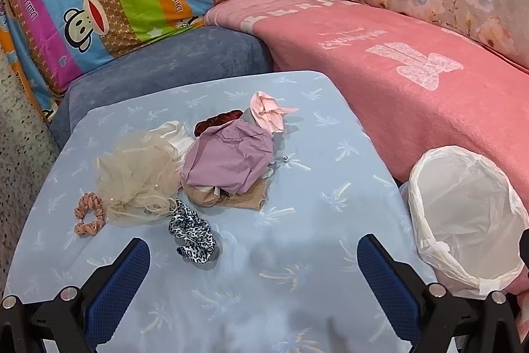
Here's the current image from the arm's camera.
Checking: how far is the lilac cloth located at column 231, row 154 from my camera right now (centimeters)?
Approximately 32.0 centimeters.
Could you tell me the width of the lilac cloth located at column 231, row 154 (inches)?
Approximately 4.0 inches.
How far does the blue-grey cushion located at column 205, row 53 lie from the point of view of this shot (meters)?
Approximately 0.794 meters.
